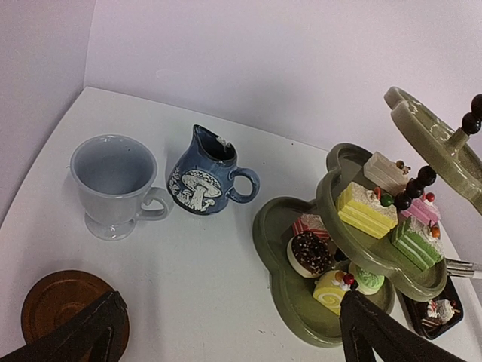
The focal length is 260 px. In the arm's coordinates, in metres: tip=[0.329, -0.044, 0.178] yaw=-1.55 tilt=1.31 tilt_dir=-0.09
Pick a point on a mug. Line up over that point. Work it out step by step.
Mug: pixel (113, 167)
Going straight down, the gripper lands at: (162, 357)
Gap right in the picture ≈ -0.098 m
Gap up in the picture ≈ 0.170 m
Picture right, in the arm's axes = (cos(yaw), sin(yaw)) = (cos(-1.55), sin(-1.55)) = (0.021, -1.000)
Picture up, in the arm's axes = (-sin(yaw), cos(yaw)) = (1.000, 0.021)
Move = gap right × picture right + gap up × picture up = -0.098 × (0.021, -1.000) + 0.170 × (1.000, 0.021) = (0.168, 0.102) m
Target = tip + move = (0.329, -0.044) + (0.168, 0.102) = (0.497, 0.058) m
Distance to move = √(0.168² + 0.102²) = 0.197 m
Lined up before the move (within 0.02 m)? 0.197 ≥ 0.02, so no
